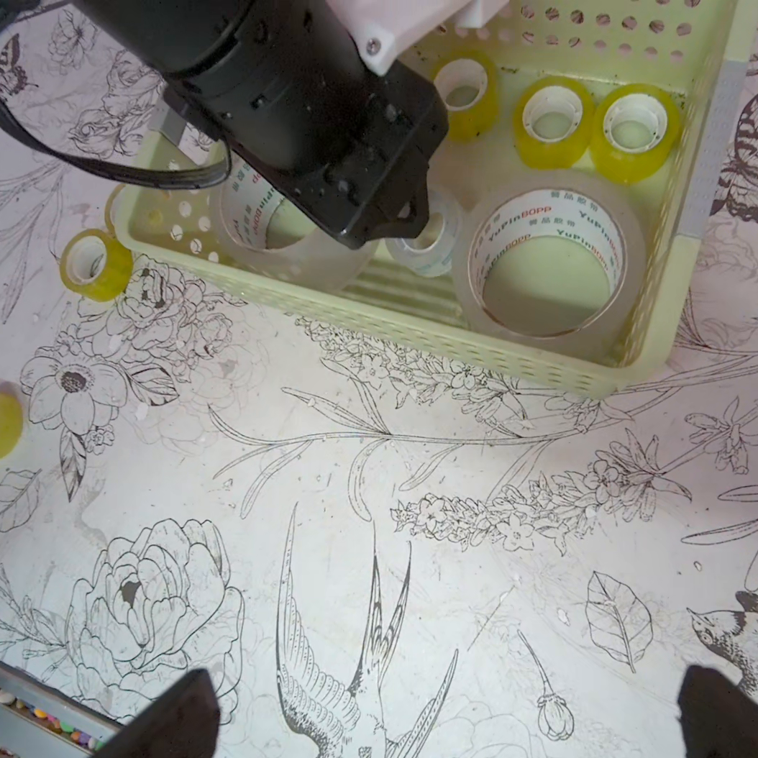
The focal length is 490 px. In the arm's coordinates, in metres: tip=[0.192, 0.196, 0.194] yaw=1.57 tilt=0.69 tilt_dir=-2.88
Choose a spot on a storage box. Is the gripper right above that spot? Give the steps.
Storage box: pixel (446, 336)
Spot straight below the gripper: (522, 588)
Error right in the image ≈ -0.026 m
Error up in the image ≈ 0.111 m
Image right, in the arm's axes = (cos(yaw), sin(yaw)) = (cos(1.57), sin(1.57)) = (0.001, 1.000)
Image up, in the arm's axes = (-sin(yaw), cos(yaw)) = (-1.000, 0.001)
Move = error right × image right + error up × image up = -0.026 × (0.001, 1.000) + 0.111 × (-1.000, 0.001) = (-0.111, -0.026) m
New position = tip + move = (0.192, 0.196) + (-0.111, -0.026) = (0.081, 0.170) m
Distance to move = √((-0.111)² + (-0.026)²) = 0.114 m
Lined up (within 0.02 m)? 0.114 ≥ 0.02, so no
